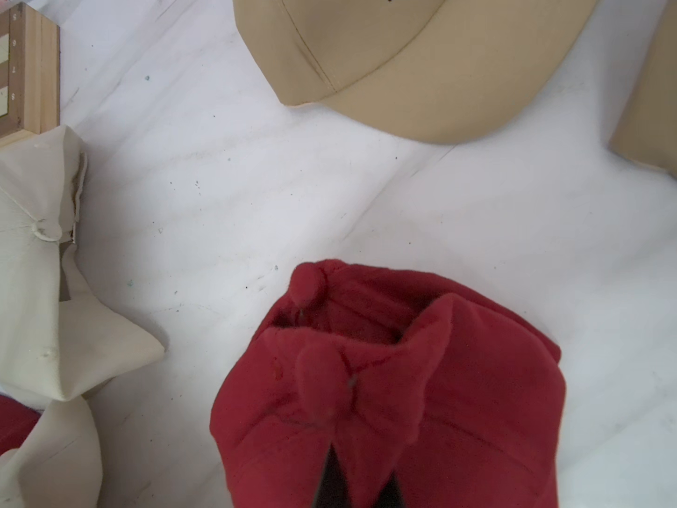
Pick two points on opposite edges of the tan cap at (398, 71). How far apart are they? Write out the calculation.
Actual span ≈ 17.5 cm
Opposite edges: (262, 71), (553, 71)
Span in the image = 553 - 262 = 291 px
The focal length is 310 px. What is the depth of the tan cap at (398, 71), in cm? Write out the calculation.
Distance from the camera = focal length · actual span / span in the image = 310 · 17.5 / 291 = 18.6 cm
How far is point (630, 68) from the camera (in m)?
0.173
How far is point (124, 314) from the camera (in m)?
0.263
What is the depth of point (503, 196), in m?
0.187
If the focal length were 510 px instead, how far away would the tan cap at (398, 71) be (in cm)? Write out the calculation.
Distance from the camera = focal length · actual span / span in the image = 510 · 17.5 / 291 = 30.7 cm
